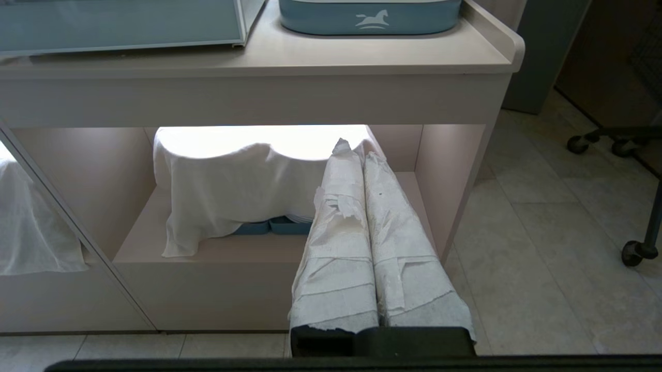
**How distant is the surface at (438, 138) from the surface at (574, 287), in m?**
Around 0.888m

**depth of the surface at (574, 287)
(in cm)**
Around 123.4cm

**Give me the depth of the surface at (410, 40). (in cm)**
Around 57.8cm

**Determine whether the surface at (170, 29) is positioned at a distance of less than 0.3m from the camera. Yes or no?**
No

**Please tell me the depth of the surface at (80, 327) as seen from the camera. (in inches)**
Around 42.2in

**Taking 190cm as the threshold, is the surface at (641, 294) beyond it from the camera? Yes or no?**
No

